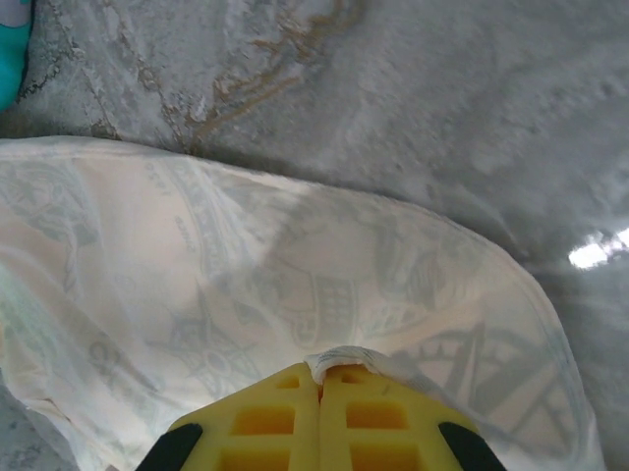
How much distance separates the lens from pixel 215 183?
0.536 feet

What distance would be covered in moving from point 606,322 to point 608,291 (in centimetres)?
1.1

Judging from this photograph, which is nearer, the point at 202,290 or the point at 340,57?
the point at 340,57

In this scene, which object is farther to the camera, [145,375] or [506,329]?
[145,375]

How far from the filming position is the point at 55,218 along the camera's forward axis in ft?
0.790

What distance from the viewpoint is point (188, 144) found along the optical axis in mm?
165

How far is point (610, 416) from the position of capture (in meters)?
0.131

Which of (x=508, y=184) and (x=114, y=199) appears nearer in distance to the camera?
(x=508, y=184)

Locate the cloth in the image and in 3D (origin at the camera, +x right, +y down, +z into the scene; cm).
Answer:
(246,286), at (-3.4, 2.5, 18.8)

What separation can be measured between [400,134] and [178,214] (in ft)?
0.390

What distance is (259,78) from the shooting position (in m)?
0.133

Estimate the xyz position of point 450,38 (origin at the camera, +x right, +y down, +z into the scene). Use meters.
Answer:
(0.036, -0.052, 0.101)

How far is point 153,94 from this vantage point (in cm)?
16.0

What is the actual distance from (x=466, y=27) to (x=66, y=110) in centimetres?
19.2

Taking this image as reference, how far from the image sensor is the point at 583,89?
0.093 metres

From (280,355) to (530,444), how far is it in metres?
0.117

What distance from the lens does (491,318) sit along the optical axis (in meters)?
0.130

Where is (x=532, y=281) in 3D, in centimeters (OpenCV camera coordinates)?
(6.8, 1.4, 12.0)
